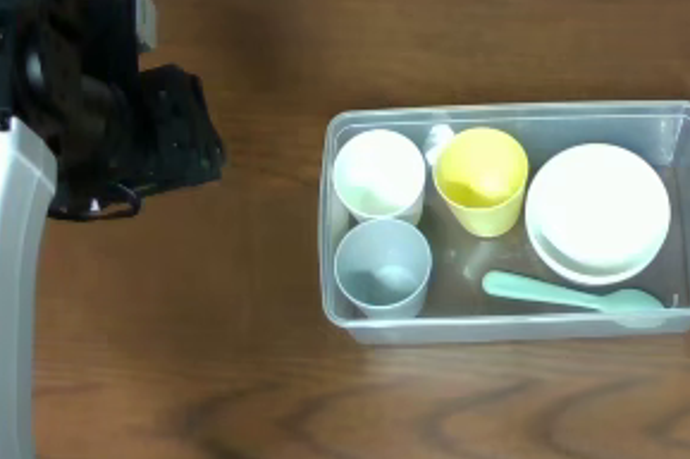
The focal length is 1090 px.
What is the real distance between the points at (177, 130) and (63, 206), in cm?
8.3
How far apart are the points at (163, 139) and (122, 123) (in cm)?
3.9
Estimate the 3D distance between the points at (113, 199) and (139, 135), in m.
0.050
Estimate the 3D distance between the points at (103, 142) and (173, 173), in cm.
5.6
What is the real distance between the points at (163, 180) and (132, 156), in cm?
2.5
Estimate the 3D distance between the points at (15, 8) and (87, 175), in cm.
14.1
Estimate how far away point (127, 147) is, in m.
0.607
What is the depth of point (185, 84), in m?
0.639
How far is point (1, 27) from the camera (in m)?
0.464
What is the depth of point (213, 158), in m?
0.655
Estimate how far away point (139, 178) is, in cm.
63.6
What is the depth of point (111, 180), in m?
0.622
